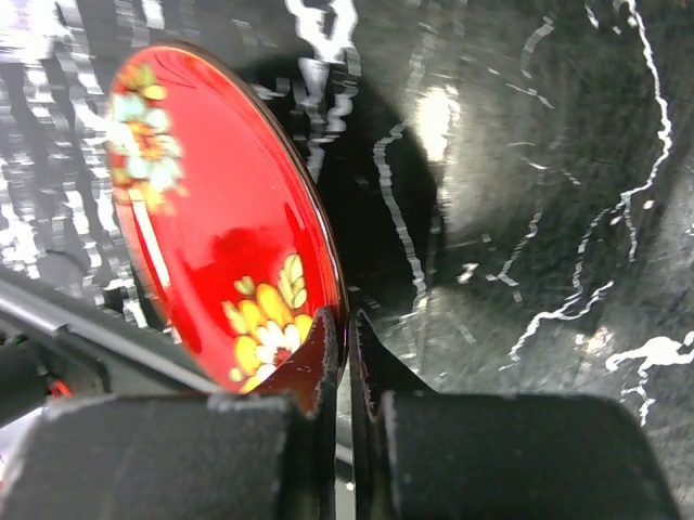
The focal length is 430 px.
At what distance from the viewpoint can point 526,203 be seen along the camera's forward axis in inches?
5.33

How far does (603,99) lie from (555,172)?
2.3cm

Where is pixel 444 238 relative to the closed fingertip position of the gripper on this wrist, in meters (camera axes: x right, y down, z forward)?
(0.035, -0.029, 0.004)

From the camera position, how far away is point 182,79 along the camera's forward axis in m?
0.15

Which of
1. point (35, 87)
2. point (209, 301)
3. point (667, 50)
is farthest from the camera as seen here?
point (35, 87)

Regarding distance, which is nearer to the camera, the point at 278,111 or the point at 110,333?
the point at 278,111

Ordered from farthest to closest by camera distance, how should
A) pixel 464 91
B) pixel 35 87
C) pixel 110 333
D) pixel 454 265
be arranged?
1. pixel 110 333
2. pixel 35 87
3. pixel 454 265
4. pixel 464 91

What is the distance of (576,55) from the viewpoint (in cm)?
11.6

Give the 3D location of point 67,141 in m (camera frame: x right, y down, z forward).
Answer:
(-0.175, -0.076, 0.259)

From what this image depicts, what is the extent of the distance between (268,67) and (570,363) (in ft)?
0.52

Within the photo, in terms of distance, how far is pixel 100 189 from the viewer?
256 millimetres

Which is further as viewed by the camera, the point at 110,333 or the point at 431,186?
the point at 110,333

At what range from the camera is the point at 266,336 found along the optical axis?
19.5 cm

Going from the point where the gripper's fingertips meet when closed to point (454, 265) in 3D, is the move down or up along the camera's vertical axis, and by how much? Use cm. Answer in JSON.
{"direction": "up", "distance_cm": 1.9}

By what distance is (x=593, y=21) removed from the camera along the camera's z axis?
112mm

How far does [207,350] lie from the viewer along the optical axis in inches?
8.74

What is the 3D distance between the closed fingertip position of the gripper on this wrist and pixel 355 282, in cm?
3.4

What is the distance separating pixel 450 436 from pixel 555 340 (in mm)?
129

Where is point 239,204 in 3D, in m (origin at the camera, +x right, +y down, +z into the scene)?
(-0.047, -0.025, 0.178)

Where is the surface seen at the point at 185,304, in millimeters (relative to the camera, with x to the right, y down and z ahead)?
(-87, 21, 223)

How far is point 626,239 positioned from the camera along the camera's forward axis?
4.90 inches

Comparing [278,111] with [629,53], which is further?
[278,111]

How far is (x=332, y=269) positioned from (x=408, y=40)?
7.9 cm

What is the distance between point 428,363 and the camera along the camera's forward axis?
6.86 inches

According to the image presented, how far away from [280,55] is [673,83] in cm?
12.9

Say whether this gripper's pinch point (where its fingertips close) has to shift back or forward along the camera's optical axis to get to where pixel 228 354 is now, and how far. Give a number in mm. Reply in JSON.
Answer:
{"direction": "forward", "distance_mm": 67}

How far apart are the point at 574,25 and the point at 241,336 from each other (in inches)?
7.00
